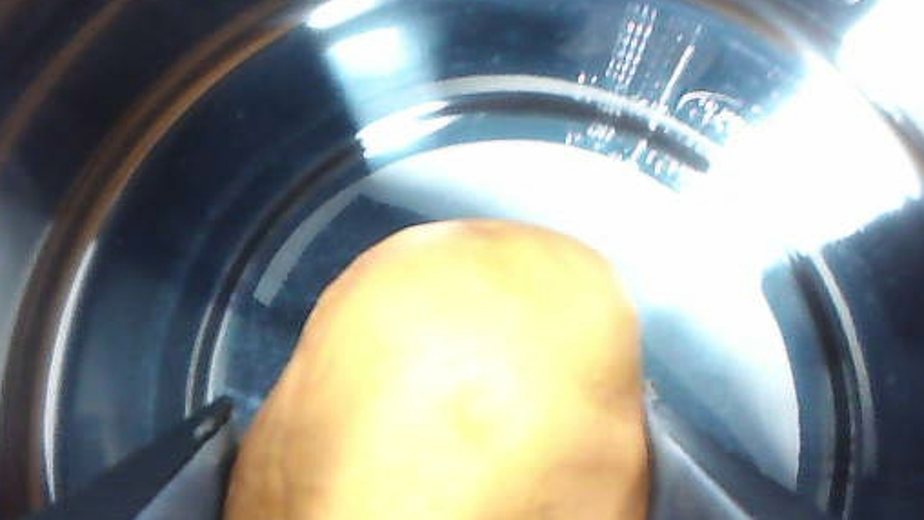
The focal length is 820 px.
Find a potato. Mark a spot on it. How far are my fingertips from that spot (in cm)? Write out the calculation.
Where the fingertips would meet: pixel (432, 418), depth: about 13.4 cm
Potato: pixel (439, 444), depth: about 10.3 cm
Ahead = object depth - fingertip depth = 10.3 - 13.4 = -3.1 cm
Right of the fingertips: about 0.1 cm
Down from the fingertips: about -0.3 cm
Distance = sqrt(ahead^2 + right^2 + down^2) = sqrt((-3.1)^2 + 0.1^2 + (-0.3)^2) = 3.1 cm
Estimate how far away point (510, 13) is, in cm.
17.1
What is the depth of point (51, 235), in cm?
14.7
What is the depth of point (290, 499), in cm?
10.7
